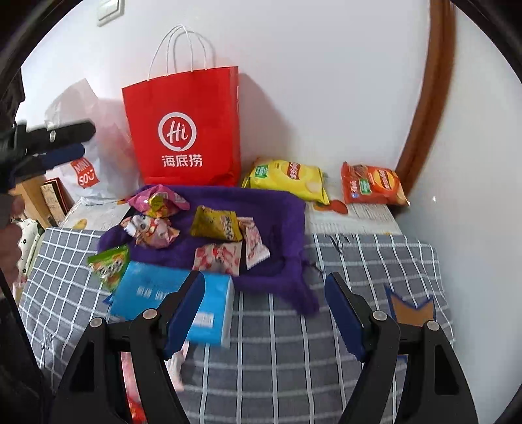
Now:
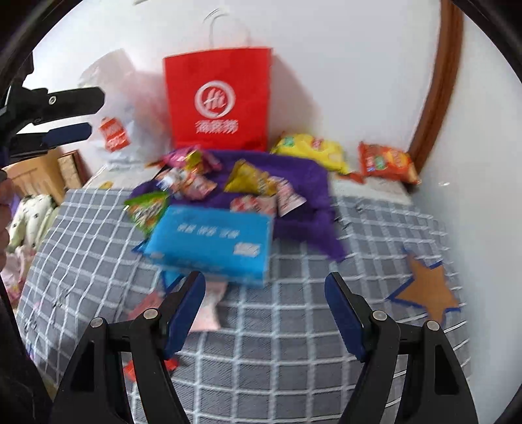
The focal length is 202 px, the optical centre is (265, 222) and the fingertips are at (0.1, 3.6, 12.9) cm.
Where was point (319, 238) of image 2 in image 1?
[288, 292]
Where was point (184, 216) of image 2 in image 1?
[142, 278]
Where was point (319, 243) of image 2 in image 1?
[288, 297]
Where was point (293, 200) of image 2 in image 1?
[258, 250]
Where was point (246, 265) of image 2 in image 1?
[203, 335]
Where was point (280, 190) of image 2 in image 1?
[247, 236]
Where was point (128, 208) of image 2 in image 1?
[92, 264]
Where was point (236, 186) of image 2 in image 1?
[201, 232]
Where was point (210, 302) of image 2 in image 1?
[174, 363]
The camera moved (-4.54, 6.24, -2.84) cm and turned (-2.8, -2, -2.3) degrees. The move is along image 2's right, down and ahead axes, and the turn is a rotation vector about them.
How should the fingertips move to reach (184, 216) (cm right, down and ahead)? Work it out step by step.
Match in image 1: (142, 278)
Lens distortion: too large to triangulate
Depth by eye ≈ 25.7 cm
Right of the camera ≈ -11.0 cm
Down from the camera ≈ -0.7 cm
Offset = (right, down, depth) - fingertips = (-11.0, -0.7, 25.7) - (0.1, 3.6, 12.9) = (-11.1, -4.3, 12.8) cm
Would the fingertips close on that exact spot? no
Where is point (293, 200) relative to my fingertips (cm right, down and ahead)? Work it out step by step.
Match in image 1: (258, 250)
Lens distortion: small
Without the rotation = (258, 250) rotated by (2.8, 2, 2.3) degrees = (264, 240)
Disparity in y = 240 - 200 = 40 px
Pixels from centre = 240 - 222 = 18 px
Depth = (focal length × move down - pixels from centre × move ahead) / disparity = (202 × 6.24 - 18 × (-2.84)) / 40 = (1260.48 - (-51.12)) / 40 = 1311.6 / 40 = 32.8 cm
Right of the camera = (x - centre x) × depth / focal length = (293 - 265) × 32.8 / 202 = 4.5 cm
Down from the camera = (y - centre y) × depth / focal length = (200 - 222) × 32.8 / 202 = -3.6 cm
Offset = (right, down, depth) - fingertips = (4.5, -3.6, 32.8) - (0.1, 3.6, 12.9) = (4.4, -7.2, 19.9) cm
Would the fingertips close on that exact spot? no
